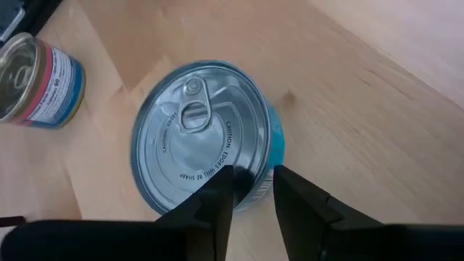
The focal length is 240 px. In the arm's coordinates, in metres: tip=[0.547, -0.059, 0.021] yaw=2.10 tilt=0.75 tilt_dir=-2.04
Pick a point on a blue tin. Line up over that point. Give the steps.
Blue tin: pixel (206, 138)
Spot straight below the gripper: (255, 173)
Offset right in the picture ~ -0.021 m
Offset up in the picture ~ 0.017 m
Picture right, in the arm's axes = (cos(yaw), sin(yaw)) = (cos(2.10), sin(2.10)) = (-0.505, 0.863)
Picture up, in the arm's axes = (-sin(yaw), cos(yaw)) = (-0.863, -0.505)
Move = offset right * picture right + offset up * picture up = -0.021 * (-0.505, 0.863) + 0.017 * (-0.863, -0.505) = (-0.004, -0.027) m
Target = tip + move = (0.547, -0.059) + (-0.004, -0.027) = (0.543, -0.086) m
Length of the move = sqrt((-0.004)**2 + (-0.027)**2) = 0.027 m
Already lined up (within 0.02 m)? 0.027 >= 0.02, so no
